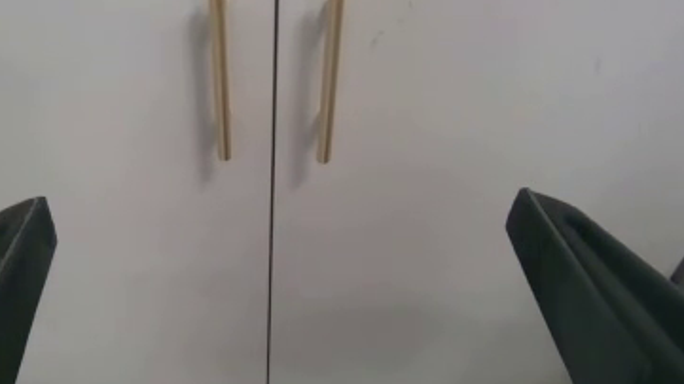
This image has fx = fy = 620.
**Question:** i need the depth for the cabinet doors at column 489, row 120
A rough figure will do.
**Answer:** approx. 498 millimeters

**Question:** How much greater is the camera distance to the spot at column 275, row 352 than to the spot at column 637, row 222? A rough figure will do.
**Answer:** approx. 97 millimeters

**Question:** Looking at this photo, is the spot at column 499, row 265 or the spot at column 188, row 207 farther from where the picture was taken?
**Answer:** the spot at column 499, row 265

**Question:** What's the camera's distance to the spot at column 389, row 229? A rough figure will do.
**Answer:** approx. 568 millimeters

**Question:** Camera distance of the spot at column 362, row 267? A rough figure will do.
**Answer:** approx. 599 millimeters

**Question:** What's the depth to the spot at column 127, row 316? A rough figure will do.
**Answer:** approx. 626 millimeters

